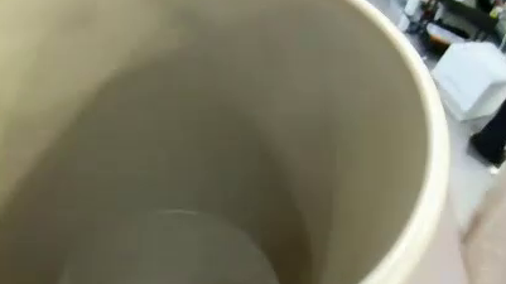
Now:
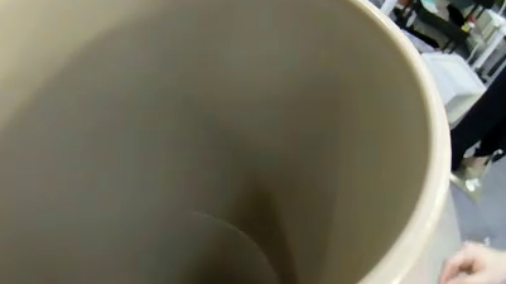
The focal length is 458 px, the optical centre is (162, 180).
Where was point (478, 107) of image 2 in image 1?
out of view
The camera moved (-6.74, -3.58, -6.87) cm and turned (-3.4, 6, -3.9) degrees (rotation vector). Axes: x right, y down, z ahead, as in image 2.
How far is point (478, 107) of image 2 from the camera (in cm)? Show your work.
Match in image 1: out of view, so can't triangulate
Depth by eye ≈ 176.7 cm
